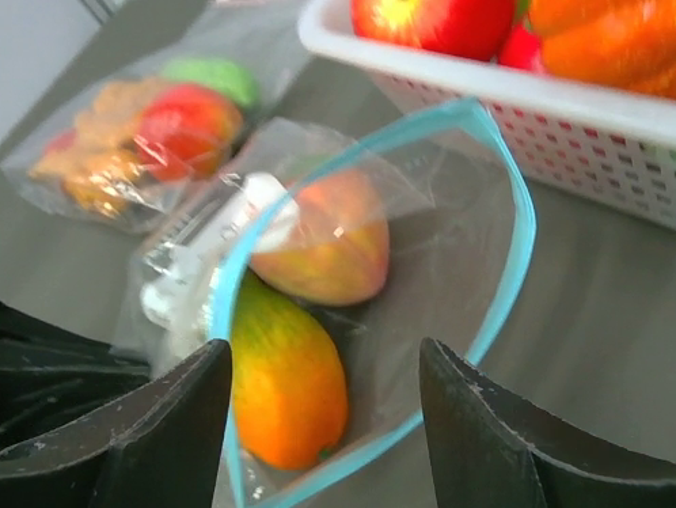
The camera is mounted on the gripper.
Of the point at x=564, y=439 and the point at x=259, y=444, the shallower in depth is the point at x=564, y=439.
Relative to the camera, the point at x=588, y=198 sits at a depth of 10.5in.
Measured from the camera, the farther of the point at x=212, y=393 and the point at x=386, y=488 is the point at x=386, y=488.
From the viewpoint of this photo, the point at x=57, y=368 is 9.6in away.
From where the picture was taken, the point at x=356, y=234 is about 9.8in away.
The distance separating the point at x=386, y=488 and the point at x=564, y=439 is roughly 6.5in.
